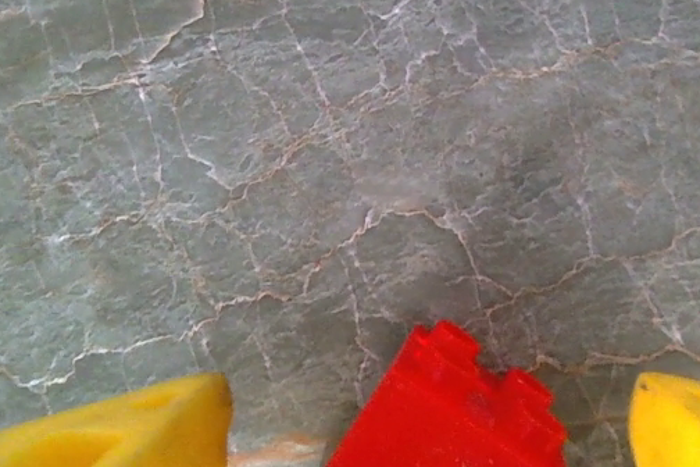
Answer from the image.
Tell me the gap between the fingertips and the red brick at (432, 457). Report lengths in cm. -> 1.6 cm
